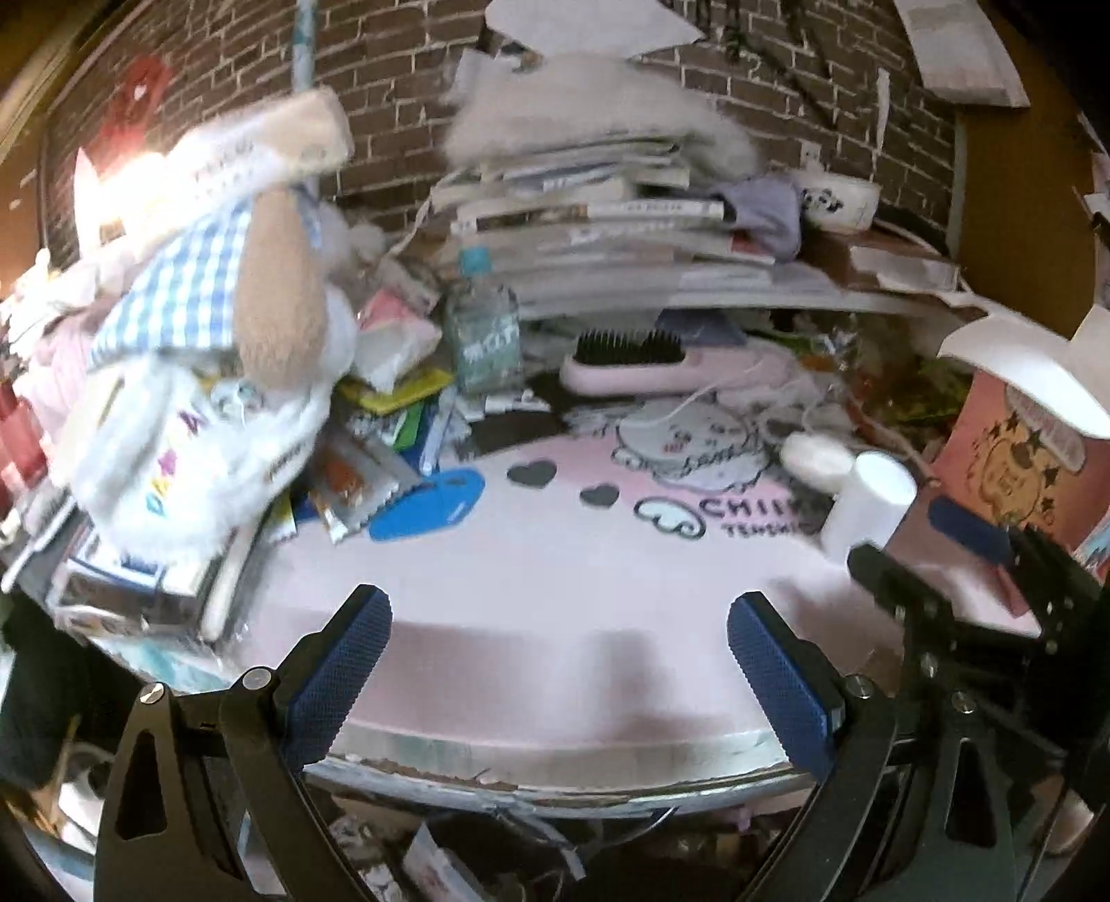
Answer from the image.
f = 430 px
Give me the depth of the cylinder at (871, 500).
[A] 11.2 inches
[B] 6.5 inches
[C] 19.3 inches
[B]

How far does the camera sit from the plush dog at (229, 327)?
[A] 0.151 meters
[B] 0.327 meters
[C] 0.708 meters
[A]

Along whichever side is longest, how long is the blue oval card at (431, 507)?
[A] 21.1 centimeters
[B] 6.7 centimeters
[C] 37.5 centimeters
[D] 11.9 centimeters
[B]

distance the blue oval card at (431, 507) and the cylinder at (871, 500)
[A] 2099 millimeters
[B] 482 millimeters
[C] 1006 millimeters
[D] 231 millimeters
[D]

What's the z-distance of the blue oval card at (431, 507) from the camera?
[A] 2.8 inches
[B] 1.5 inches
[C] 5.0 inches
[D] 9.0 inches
[D]

